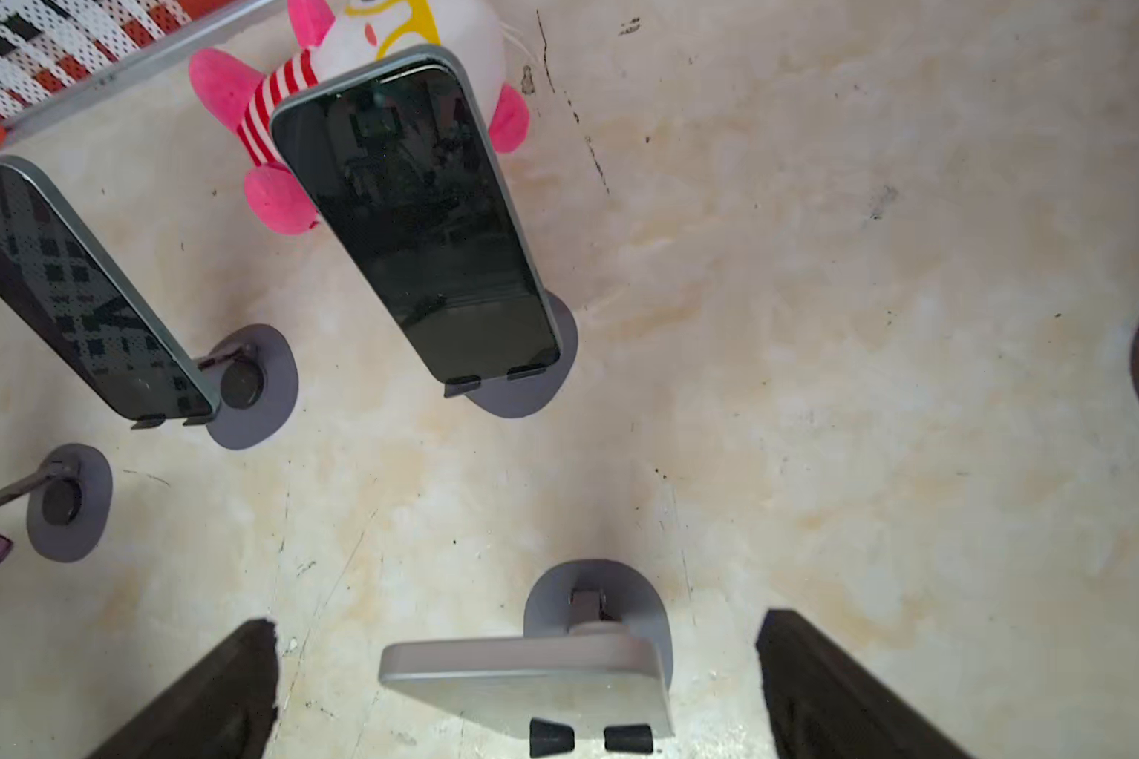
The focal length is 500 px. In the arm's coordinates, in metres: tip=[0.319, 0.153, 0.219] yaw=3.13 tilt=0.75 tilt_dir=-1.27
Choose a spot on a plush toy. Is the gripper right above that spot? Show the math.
Plush toy: at (419, 2)
Where the gripper would land: (540, 628)
Error right in the picture ≈ -0.084 m
Error up in the picture ≈ 0.280 m
Picture right, in the arm's axes = (cos(yaw), sin(yaw)) = (cos(3.13), sin(3.13)) = (-1.000, 0.012)
Picture up, in the arm's axes = (-sin(yaw), cos(yaw)) = (-0.012, -1.000)
Move = error right × picture right + error up × picture up = -0.084 × (-1.000, 0.012) + 0.280 × (-0.012, -1.000) = (0.081, -0.281) m
Goal = tip + move = (0.319, 0.153) + (0.081, -0.281) = (0.400, -0.128) m
Length of the move = √(0.081² + (-0.281)²) = 0.292 m
Lined up (within 0.02 m)? 0.292 ≥ 0.02, so no
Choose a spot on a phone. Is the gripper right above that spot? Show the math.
Phone: at (379, 138)
Where the gripper would land: (540, 628)
Error right in the picture ≈ -0.056 m
Error up in the picture ≈ 0.139 m
Picture right, in the arm's axes = (cos(yaw), sin(yaw)) = (cos(3.13), sin(3.13)) = (-1.000, 0.012)
Picture up, in the arm's axes = (-sin(yaw), cos(yaw)) = (-0.012, -1.000)
Move = error right × picture right + error up × picture up = -0.056 × (-1.000, 0.012) + 0.139 × (-0.012, -1.000) = (0.054, -0.140) m
Goal = tip + move = (0.319, 0.153) + (0.054, -0.140) = (0.373, 0.013) m
Length of the move = √(0.054² + (-0.140)²) = 0.150 m
Lined up (within 0.02 m)? 0.150 ≥ 0.02, so no
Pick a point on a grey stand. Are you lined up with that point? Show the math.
Grey stand: at (251, 364)
Where the gripper would land: (540, 628)
Error right in the picture ≈ -0.252 m
Error up in the picture ≈ 0.117 m
Picture right, in the arm's axes = (cos(yaw), sin(yaw)) = (cos(3.13), sin(3.13)) = (-1.000, 0.012)
Picture up, in the arm's axes = (-sin(yaw), cos(yaw)) = (-0.012, -1.000)
Move = error right × picture right + error up × picture up = -0.252 × (-1.000, 0.012) + 0.117 × (-0.012, -1.000) = (0.251, -0.120) m
Goal = tip + move = (0.319, 0.153) + (0.251, -0.120) = (0.570, 0.033) m
Length of the move = √(0.251² + (-0.120)²) = 0.278 m
Lined up (within 0.02 m)? 0.278 ≥ 0.02, so no
